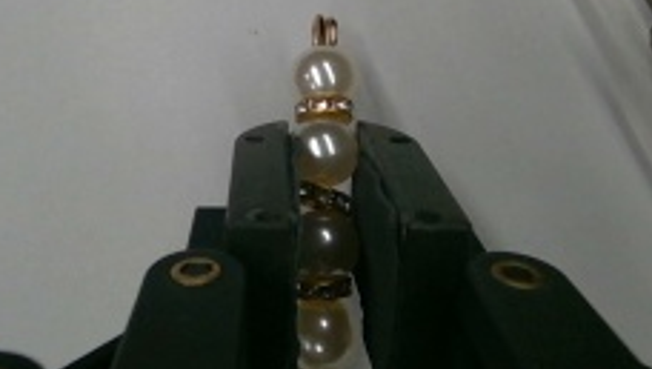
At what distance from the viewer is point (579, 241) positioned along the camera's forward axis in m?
0.126

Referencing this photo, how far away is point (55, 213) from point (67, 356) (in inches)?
1.10

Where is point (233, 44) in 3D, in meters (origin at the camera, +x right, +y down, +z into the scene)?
(-0.020, -0.030, 0.129)

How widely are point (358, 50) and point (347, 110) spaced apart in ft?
0.148

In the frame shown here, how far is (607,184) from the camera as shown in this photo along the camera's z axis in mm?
128

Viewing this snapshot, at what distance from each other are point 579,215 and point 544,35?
0.123ft

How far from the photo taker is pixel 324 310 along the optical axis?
86mm

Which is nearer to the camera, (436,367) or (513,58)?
(436,367)

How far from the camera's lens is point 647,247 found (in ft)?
0.415

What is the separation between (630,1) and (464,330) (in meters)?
0.100

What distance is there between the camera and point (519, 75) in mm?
131

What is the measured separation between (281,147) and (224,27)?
52 millimetres

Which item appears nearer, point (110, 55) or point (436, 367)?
point (436, 367)

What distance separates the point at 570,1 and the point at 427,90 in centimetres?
3.6

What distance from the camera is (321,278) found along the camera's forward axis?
8.5cm

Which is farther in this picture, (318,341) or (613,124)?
(613,124)

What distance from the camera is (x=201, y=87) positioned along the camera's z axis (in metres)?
0.127

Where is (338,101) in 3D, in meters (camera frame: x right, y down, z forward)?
(0.002, -0.012, 0.088)

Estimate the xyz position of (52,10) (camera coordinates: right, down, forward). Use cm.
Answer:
(-6.0, -3.8, 12.9)

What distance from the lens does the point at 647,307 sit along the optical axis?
125 mm

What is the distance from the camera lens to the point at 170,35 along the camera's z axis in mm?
129
